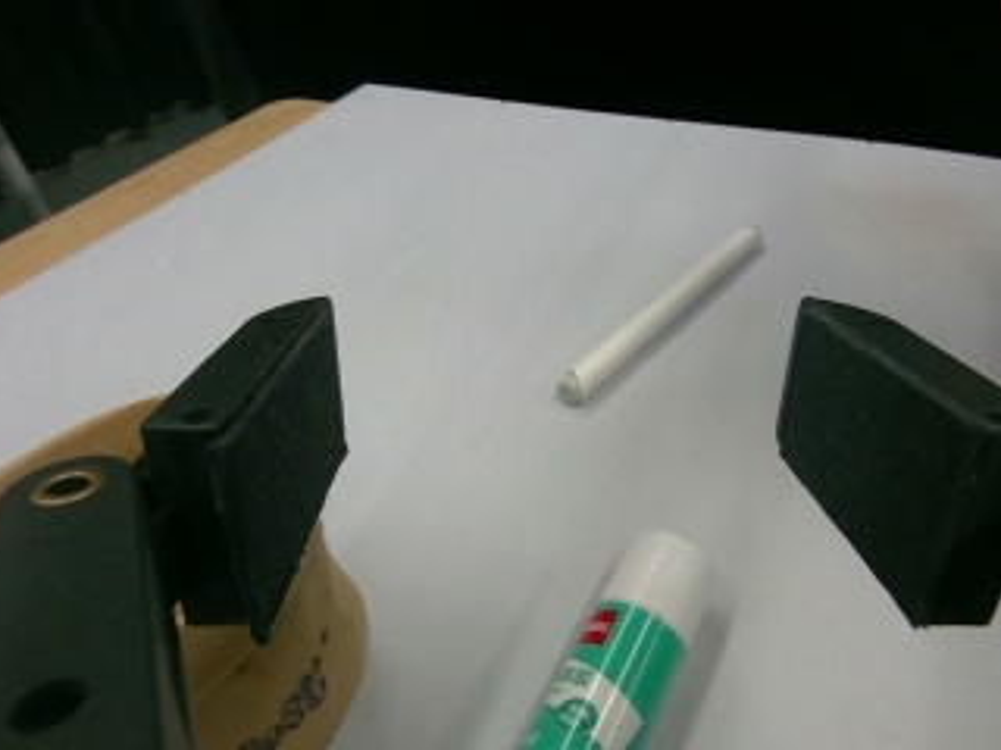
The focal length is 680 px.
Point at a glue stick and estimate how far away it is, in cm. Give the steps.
Location: (599, 714)
Endpoints: (583, 633), (673, 678)
Span in pixels = √((673 − 583)² + (678 − 633)²) = 101 px
Actual span ≈ 2.4 cm
Depth = focal length × actual span ÷ span in pixels = 680 × 2.4 ÷ 101 = 16.2 cm
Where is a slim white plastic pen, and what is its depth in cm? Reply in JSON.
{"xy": [599, 367], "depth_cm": 26.5}
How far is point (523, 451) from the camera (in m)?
0.246
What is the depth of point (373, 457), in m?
0.248
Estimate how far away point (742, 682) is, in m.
0.180
